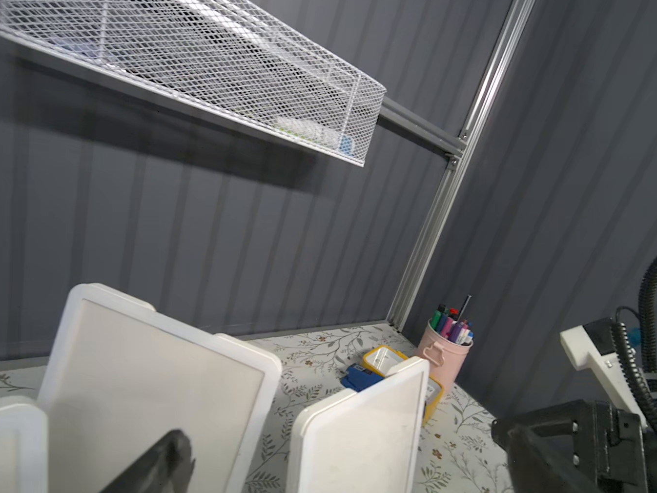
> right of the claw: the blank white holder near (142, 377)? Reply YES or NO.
NO
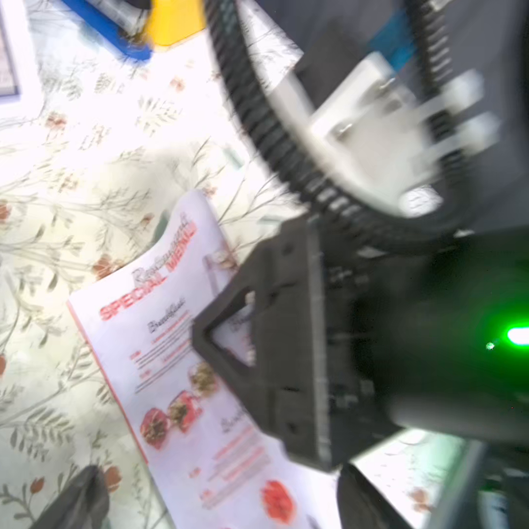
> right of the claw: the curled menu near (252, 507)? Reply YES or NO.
YES
